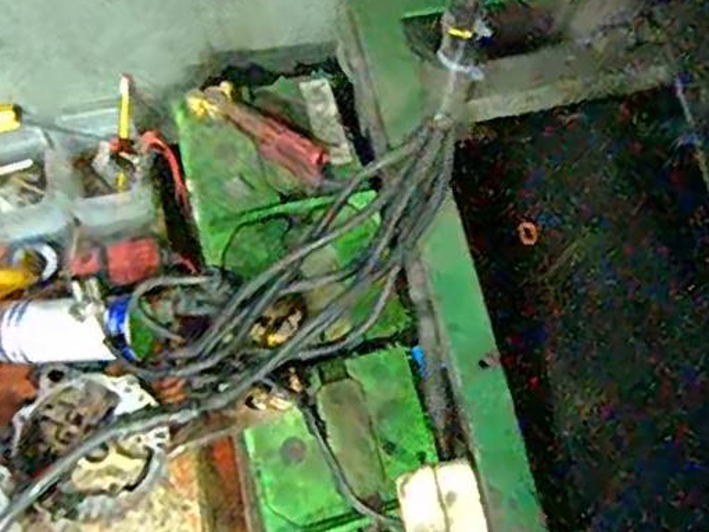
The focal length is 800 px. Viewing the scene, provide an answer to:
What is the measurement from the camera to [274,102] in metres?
0.87

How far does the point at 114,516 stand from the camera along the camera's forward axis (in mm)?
811

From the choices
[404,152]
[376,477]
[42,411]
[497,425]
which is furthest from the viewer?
[42,411]

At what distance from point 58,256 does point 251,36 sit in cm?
32.8

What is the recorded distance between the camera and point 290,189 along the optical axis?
2.685ft

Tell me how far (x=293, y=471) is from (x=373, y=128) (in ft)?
1.03

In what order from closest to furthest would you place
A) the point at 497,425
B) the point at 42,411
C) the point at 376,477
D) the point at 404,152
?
1. the point at 497,425
2. the point at 404,152
3. the point at 376,477
4. the point at 42,411

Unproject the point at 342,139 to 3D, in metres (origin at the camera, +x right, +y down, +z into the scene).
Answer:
(-0.012, -0.132, 0.838)

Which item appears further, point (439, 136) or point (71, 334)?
point (71, 334)

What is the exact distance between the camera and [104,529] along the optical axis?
0.82m

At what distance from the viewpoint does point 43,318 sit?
0.82 metres

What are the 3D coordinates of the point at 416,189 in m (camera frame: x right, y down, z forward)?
(0.051, -0.061, 0.639)

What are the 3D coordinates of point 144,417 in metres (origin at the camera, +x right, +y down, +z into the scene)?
(-0.183, 0.133, 0.720)

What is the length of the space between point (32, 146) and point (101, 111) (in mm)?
87

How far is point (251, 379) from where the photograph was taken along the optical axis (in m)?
0.72

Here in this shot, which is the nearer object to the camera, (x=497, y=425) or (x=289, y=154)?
(x=497, y=425)

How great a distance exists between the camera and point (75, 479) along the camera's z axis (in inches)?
31.18

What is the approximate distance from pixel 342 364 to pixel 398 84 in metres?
0.27

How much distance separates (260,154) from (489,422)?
0.38 metres

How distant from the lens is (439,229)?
0.63m

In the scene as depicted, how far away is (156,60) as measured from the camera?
84.7cm

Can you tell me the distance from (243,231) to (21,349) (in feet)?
0.82

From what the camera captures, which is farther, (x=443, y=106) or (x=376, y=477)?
(x=376, y=477)
